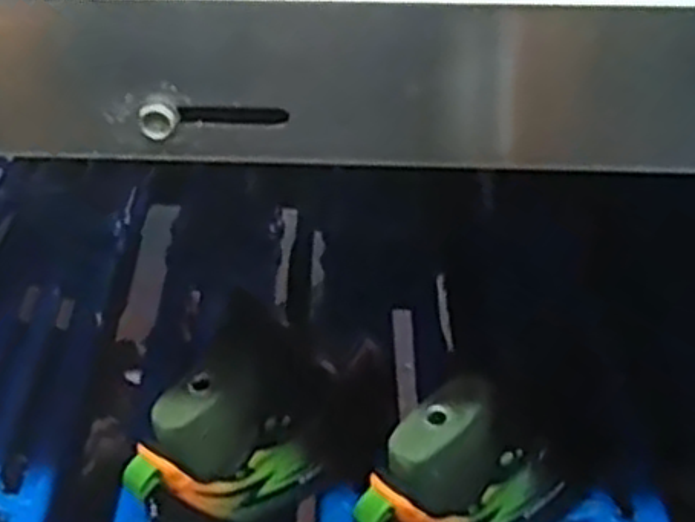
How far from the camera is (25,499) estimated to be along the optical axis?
709 millimetres

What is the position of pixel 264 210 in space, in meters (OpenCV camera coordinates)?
(-0.080, -0.048, 0.930)

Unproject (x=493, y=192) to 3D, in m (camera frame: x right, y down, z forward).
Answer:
(0.128, -0.063, 0.895)

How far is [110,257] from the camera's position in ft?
2.966

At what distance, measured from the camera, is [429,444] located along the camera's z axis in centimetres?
59.6

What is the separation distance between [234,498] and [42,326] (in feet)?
0.944

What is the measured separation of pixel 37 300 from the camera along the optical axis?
86.4 centimetres

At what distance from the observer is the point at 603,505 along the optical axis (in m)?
0.718

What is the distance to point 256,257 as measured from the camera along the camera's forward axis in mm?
920

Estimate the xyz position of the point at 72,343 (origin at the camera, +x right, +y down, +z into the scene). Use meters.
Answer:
(-0.233, 0.069, 0.831)

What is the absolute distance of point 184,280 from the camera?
912mm

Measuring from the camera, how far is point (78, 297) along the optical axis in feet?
2.847

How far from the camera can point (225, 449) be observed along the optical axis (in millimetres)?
627
